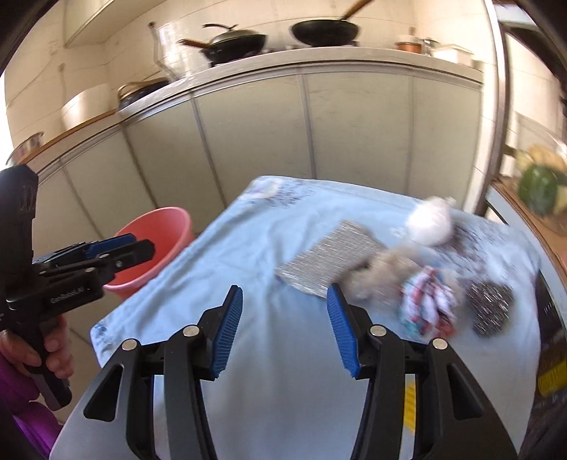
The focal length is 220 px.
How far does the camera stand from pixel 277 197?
379mm

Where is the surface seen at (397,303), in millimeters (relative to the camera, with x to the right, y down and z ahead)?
(111, 69, 186)

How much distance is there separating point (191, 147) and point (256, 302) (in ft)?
2.505

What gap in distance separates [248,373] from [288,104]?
75.0 centimetres

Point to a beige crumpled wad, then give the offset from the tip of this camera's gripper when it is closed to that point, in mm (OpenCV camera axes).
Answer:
[383, 272], offset (93, 1, 63)

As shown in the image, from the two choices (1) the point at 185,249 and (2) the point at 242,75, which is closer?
(1) the point at 185,249

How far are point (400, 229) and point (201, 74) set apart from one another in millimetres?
767

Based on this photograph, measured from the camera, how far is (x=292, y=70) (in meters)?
0.570

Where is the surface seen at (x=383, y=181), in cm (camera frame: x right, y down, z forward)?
(40.5, -21.4, 80.8)

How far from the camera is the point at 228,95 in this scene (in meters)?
0.635

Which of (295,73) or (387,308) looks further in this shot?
(295,73)

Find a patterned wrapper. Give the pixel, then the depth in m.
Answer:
[427,304], 0.149 m

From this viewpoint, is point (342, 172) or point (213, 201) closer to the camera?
point (342, 172)

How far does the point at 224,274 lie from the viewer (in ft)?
0.888

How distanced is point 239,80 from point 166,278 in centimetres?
67.3

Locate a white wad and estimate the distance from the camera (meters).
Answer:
(430, 220), 0.220 meters

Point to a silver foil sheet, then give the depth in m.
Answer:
(329, 262), 0.253 m

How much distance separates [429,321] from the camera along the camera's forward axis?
143mm

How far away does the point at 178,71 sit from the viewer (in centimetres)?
97.5

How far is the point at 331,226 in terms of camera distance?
30.9cm

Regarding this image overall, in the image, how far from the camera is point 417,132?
0.654m
